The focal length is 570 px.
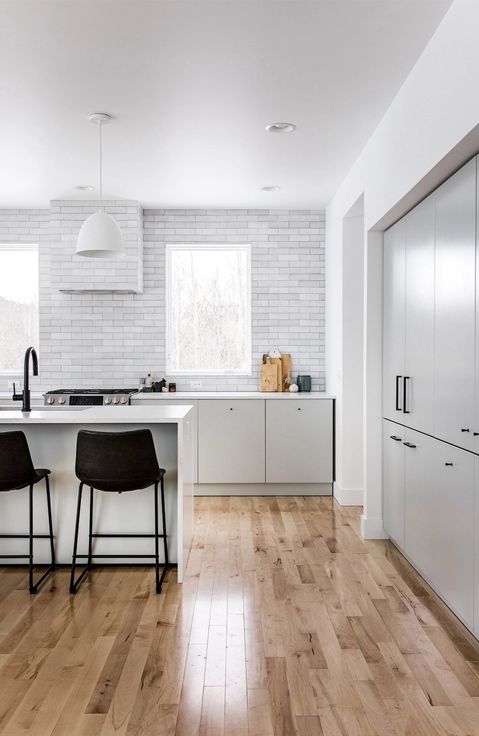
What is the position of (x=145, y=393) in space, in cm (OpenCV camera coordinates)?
(-95, 25, 575)

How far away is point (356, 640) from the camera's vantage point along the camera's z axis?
2635mm

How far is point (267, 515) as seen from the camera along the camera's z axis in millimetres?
4828

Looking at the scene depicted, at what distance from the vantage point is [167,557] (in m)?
3.54

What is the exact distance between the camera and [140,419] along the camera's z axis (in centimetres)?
333

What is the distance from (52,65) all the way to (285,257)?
3392mm

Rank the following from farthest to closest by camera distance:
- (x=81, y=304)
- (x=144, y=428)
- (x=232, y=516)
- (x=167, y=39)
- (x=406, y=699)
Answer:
(x=81, y=304)
(x=232, y=516)
(x=144, y=428)
(x=167, y=39)
(x=406, y=699)

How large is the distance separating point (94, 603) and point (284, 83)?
3.06 m

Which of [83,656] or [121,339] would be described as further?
[121,339]

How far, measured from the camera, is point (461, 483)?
104 inches

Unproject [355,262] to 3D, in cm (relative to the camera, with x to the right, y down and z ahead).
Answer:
(104, -94, 509)

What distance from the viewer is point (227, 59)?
2.95m

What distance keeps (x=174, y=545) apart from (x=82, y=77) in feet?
9.19

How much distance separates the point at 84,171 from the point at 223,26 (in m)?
2.48

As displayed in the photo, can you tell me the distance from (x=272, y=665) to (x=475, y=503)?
1.11 meters

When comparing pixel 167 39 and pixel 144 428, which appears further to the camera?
pixel 144 428

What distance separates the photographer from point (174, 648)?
256cm

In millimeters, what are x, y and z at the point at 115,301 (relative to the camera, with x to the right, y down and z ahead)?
(-1305, -699, 6016)

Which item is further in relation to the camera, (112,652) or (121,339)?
(121,339)

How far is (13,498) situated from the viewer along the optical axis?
3.62 meters

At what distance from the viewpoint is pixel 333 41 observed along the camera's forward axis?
9.17 ft

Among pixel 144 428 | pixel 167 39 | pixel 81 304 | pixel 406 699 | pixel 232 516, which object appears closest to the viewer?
pixel 406 699

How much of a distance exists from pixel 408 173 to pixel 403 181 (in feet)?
0.27
